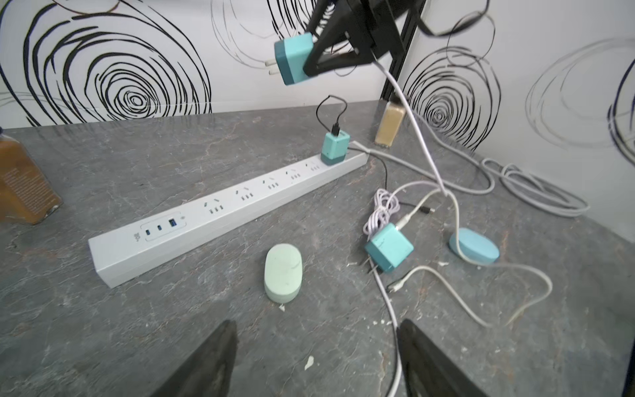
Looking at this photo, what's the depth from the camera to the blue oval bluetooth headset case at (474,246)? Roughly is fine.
0.31 m.
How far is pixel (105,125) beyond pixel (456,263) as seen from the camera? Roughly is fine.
0.10 m.
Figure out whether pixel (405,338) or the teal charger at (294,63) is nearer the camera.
Pixel (405,338).
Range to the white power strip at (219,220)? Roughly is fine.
0.27 m.
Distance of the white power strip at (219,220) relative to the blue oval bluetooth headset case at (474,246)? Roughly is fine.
0.34 m.
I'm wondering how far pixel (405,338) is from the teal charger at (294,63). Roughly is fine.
0.27 m.
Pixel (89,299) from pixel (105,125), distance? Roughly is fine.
0.35 m.
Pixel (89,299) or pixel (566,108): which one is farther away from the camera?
Pixel (566,108).
